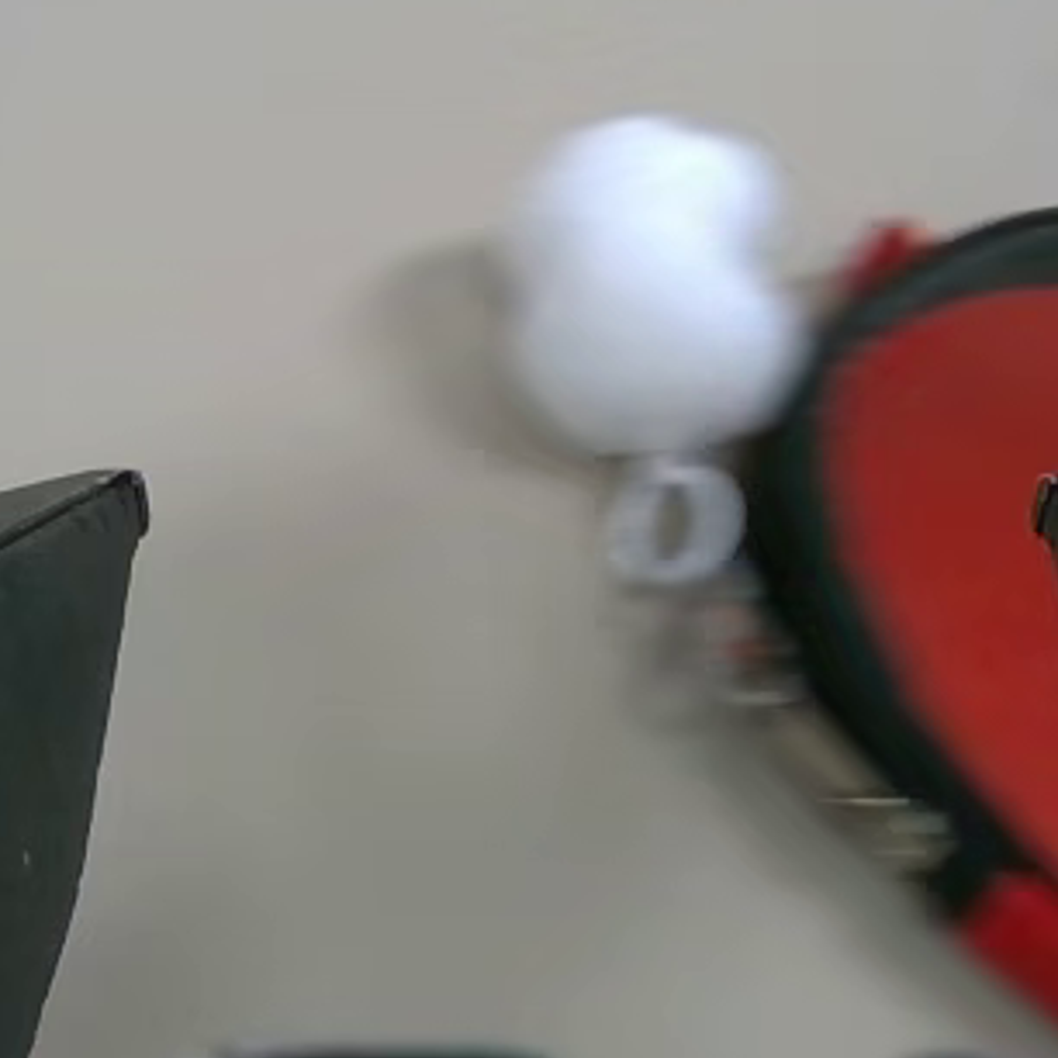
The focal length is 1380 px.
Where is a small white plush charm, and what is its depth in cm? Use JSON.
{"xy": [658, 326], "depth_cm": 23.9}
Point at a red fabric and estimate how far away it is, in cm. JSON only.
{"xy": [1025, 928], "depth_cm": 18.3}
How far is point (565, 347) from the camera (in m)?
0.247
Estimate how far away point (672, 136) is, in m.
0.255
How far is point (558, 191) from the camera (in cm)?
25.1
